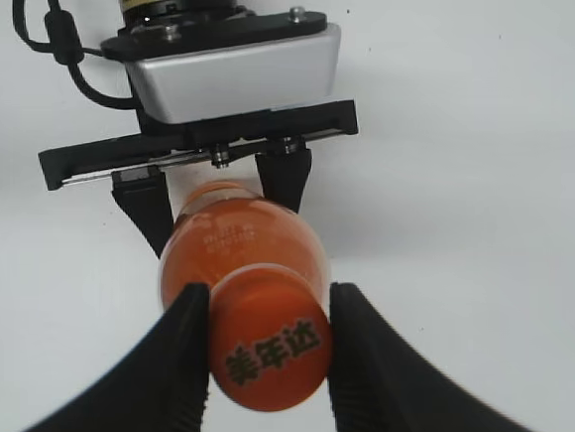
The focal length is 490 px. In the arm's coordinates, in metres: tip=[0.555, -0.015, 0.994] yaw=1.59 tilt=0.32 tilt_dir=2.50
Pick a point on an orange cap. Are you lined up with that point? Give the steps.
Orange cap: pixel (268, 347)
Spot straight below the gripper: (271, 322)
Error right in the image ≈ -0.004 m
Error up in the image ≈ -0.001 m
Image right, in the arm's axes = (cos(yaw), sin(yaw)) = (cos(1.59), sin(1.59)) = (-0.019, 1.000)
Image up, in the arm's axes = (-sin(yaw), cos(yaw)) = (-1.000, -0.019)
Move = error right × image right + error up × image up = -0.004 × (-0.019, 1.000) + (-0.001) × (-1.000, -0.019) = (0.001, -0.004) m
Target = tip + move = (0.555, -0.015) + (0.001, -0.004) = (0.556, -0.019) m
Length of the move = √(0.001² + (-0.004)²) = 0.004 m
Lined up (within 0.02 m)? 0.004 < 0.02, so yes
